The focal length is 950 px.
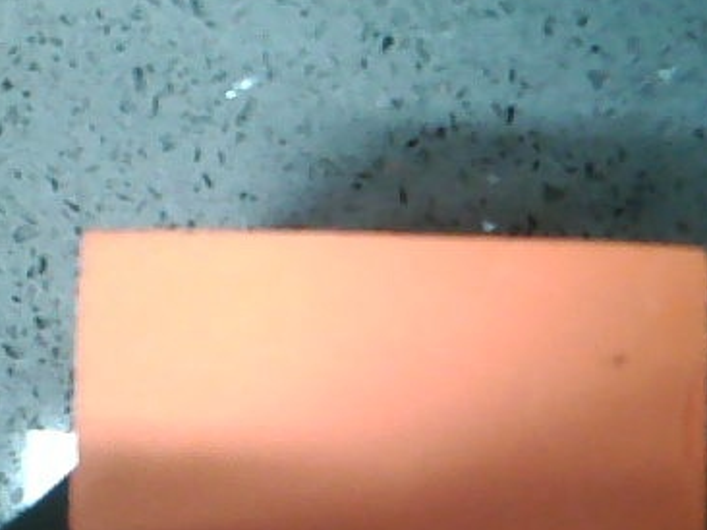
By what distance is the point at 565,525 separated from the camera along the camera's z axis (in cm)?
8.7

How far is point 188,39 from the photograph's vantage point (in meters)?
0.158

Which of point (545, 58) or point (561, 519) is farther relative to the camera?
point (545, 58)

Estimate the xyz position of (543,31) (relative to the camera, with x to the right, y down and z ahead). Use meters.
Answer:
(0.030, -0.037, 0.148)

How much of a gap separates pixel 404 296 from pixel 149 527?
0.031m

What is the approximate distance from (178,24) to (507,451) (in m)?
0.101

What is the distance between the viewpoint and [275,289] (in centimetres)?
8.9

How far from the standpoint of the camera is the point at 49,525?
0.288 ft

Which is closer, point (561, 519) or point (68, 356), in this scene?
point (561, 519)

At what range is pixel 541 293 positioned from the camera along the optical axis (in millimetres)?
87

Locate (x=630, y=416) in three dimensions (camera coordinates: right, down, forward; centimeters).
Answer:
(2.5, 1.4, 8.5)

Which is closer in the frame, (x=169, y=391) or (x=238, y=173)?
(x=169, y=391)

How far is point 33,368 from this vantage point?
6.40 inches

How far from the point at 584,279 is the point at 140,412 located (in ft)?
0.140

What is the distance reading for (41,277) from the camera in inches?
6.39

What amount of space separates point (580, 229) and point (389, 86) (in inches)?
1.50

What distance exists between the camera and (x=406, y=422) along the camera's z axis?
8.6 centimetres

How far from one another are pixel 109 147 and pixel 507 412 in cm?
9.8

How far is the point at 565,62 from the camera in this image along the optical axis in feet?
0.486

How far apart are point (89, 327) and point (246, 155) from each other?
0.071 meters

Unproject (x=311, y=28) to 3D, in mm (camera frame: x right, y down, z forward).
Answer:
(-7, -39, 154)
